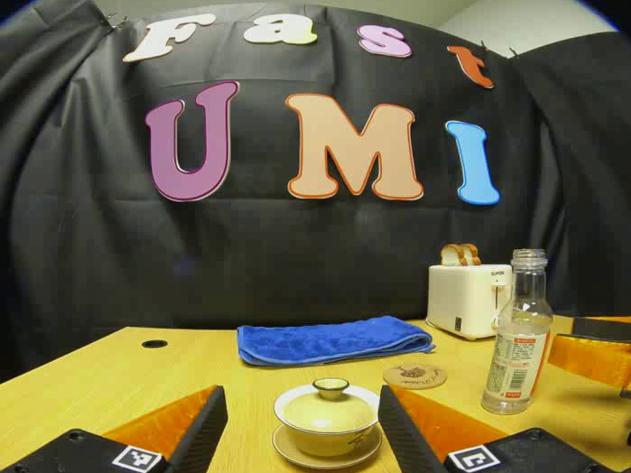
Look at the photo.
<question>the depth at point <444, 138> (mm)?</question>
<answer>724 millimetres</answer>
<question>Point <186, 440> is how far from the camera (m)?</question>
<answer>0.073 metres</answer>
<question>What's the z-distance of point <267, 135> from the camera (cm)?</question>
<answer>65.3 centimetres</answer>
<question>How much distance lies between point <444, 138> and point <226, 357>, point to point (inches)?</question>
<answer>31.8 inches</answer>
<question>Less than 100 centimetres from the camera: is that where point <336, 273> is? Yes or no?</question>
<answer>yes</answer>
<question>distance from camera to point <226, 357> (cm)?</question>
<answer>42.4 centimetres</answer>
